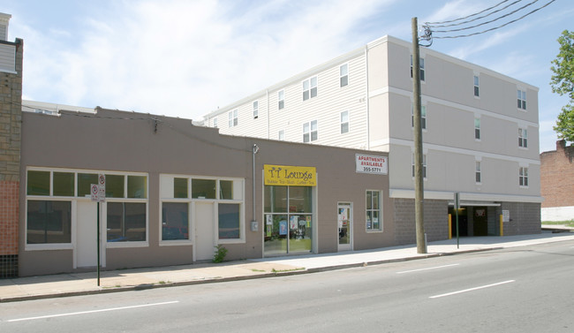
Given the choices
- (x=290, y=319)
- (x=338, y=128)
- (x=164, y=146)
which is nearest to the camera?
(x=290, y=319)

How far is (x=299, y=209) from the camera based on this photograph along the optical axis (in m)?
20.6

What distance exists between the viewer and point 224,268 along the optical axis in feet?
51.4

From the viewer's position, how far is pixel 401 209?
24734 mm

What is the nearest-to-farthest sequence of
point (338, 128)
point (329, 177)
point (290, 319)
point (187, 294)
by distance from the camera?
point (290, 319) < point (187, 294) < point (329, 177) < point (338, 128)

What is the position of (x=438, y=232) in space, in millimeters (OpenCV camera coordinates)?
(8333, 3644, 27125)

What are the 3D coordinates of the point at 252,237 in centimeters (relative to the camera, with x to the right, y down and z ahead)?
(-132, 268, 1872)

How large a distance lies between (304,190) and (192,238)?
563 cm

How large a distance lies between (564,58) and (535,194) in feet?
53.1

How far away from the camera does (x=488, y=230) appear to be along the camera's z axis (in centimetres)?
3272

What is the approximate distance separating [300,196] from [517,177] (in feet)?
65.1

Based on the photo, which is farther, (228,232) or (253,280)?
(228,232)

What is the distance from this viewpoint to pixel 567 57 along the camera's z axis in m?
44.0

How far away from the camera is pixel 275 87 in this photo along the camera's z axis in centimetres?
3300

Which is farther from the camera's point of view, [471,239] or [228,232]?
[471,239]

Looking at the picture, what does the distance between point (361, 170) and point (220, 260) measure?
862cm

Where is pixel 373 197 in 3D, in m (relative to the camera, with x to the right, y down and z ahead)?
(4.13, 1.48, 23.62)

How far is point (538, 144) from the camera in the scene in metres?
35.8

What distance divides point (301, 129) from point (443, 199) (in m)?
9.48

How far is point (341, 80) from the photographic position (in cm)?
2808

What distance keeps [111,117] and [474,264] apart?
503 inches

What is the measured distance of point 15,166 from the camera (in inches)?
549

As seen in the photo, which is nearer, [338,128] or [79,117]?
[79,117]
